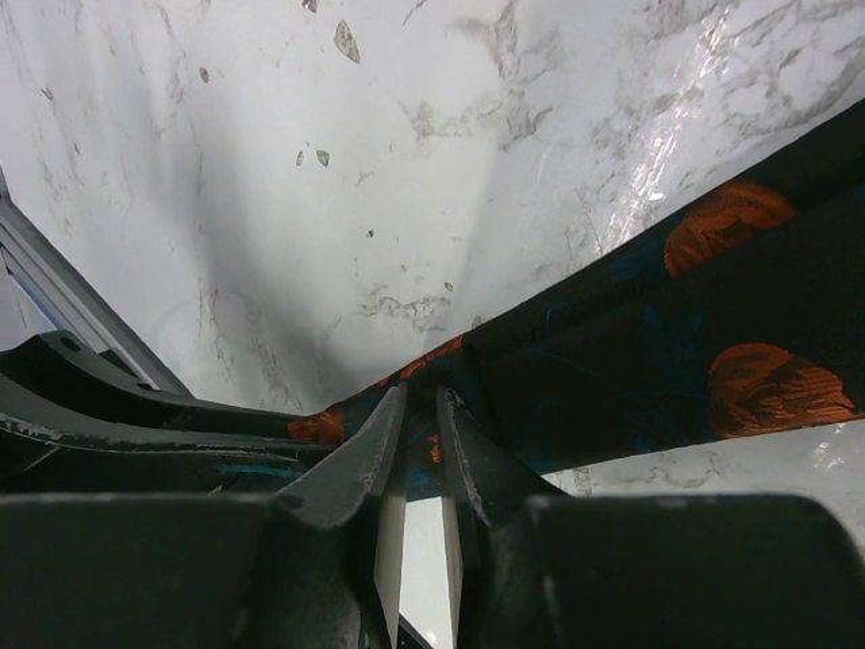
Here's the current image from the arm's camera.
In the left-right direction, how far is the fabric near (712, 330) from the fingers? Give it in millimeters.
right: 52
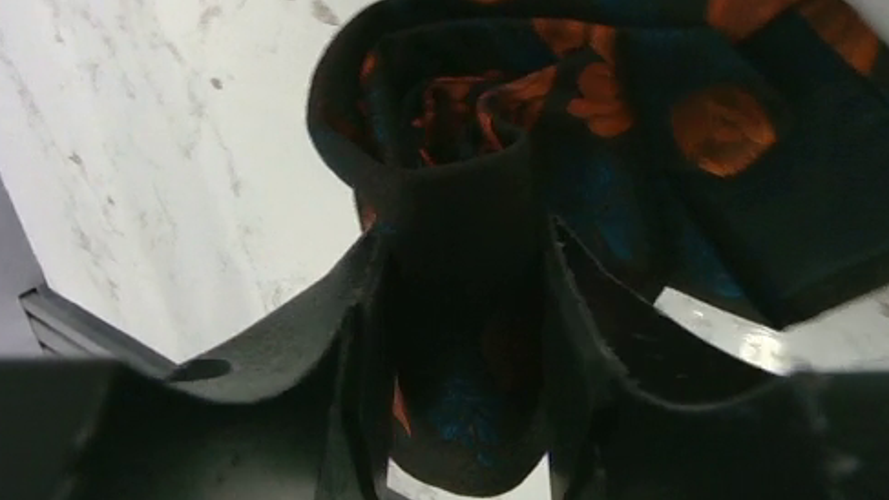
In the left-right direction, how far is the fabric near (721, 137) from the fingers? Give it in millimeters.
right: 52
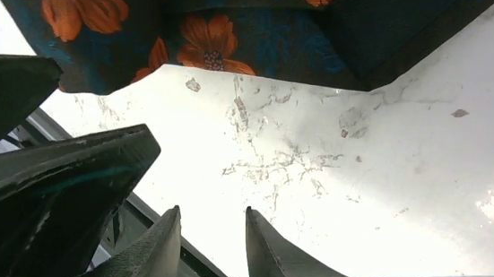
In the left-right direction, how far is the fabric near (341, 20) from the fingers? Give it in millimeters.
right: 44
